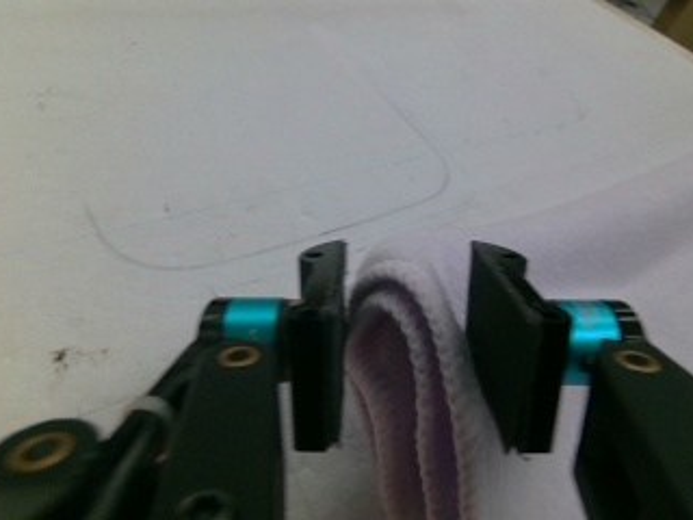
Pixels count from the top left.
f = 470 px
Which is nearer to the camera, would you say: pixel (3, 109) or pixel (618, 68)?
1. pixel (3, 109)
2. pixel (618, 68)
1.

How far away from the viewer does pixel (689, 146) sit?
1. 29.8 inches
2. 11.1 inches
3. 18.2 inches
2.

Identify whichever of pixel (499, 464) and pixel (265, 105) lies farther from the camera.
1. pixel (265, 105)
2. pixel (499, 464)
1.

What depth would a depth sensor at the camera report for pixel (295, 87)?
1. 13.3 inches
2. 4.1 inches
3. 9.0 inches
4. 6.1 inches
3.

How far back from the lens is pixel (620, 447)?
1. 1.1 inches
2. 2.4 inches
2.

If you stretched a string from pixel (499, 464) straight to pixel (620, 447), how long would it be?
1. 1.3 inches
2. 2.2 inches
1.

